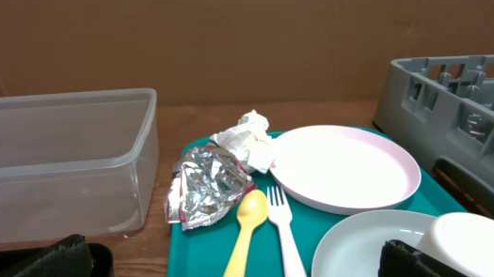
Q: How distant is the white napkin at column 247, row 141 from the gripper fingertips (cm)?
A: 28.4 centimetres
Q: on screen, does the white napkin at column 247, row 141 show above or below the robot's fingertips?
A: above
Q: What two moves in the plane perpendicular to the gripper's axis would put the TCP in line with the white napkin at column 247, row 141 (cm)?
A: 1.3 centimetres to the right, 9.1 centimetres down
